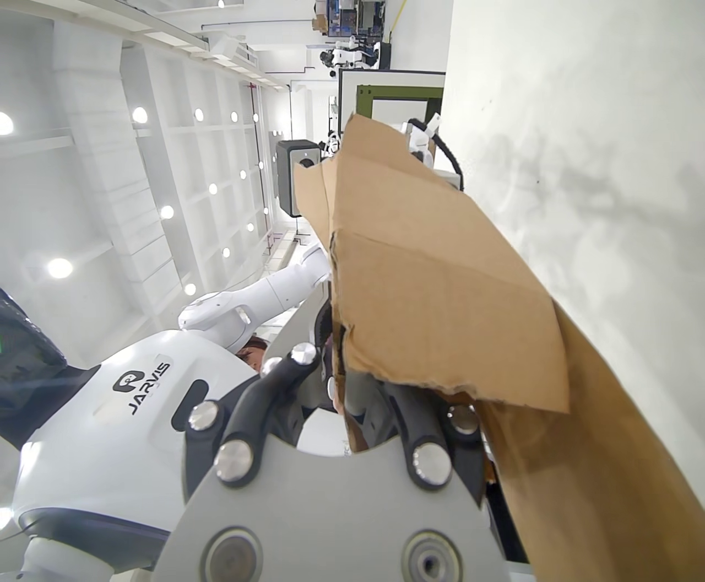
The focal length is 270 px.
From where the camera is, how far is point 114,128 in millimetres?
3864

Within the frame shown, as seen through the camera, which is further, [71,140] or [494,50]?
[71,140]

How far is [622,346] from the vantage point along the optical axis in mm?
176

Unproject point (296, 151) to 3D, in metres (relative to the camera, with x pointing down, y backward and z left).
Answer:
(-0.110, -0.221, 0.041)

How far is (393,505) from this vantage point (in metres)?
0.052

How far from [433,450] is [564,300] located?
25.7 cm

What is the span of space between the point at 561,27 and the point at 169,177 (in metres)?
5.997

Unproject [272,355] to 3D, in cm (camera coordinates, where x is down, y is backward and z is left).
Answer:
(2.6, -9.1, 2.5)

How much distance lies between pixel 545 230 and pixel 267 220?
8.121 metres

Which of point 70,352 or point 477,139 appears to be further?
point 70,352

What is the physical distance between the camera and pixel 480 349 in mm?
89

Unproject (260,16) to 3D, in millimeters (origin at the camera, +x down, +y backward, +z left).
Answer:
(-4858, -4460, 1509)

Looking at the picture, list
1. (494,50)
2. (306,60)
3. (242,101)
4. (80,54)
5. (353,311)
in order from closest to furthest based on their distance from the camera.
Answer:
1. (353,311)
2. (494,50)
3. (80,54)
4. (306,60)
5. (242,101)

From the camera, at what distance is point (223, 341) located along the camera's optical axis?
538 mm

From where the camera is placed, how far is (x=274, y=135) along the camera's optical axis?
23.736ft

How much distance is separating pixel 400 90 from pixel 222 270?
627.4 centimetres

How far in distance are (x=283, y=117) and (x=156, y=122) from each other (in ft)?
11.453

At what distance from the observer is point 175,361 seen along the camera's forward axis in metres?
0.347

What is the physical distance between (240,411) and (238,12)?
6.875 meters

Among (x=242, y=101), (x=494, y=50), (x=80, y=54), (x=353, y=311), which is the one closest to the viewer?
(x=353, y=311)

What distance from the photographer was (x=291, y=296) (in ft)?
1.900

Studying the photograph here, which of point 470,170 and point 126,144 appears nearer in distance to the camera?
point 470,170

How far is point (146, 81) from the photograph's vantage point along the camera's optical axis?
4138 millimetres
